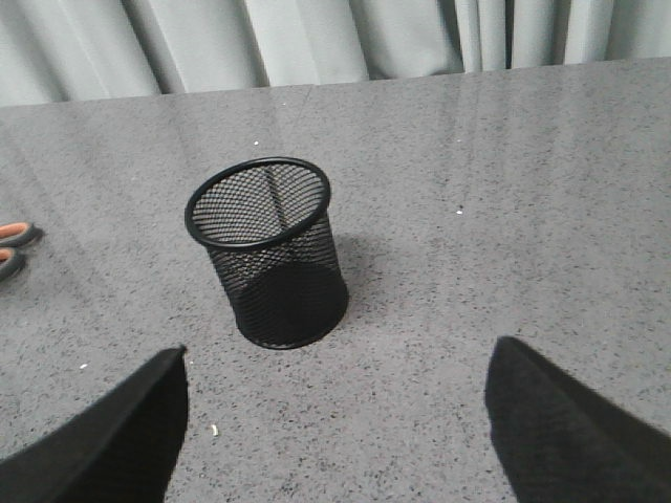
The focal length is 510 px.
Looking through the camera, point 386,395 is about three hundred six millimetres away.
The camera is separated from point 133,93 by seven hundred five millimetres.
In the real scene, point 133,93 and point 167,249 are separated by three hundred fifty-nine millimetres, point to point.
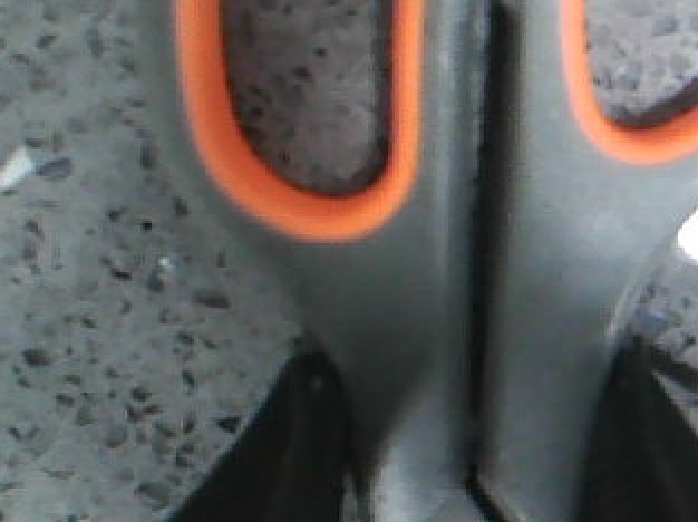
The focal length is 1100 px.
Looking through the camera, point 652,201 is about one hundred seven millimetres away.
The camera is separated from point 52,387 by one hundred thirty-two millimetres.
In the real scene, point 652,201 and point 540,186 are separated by twelve millimetres, point to point.
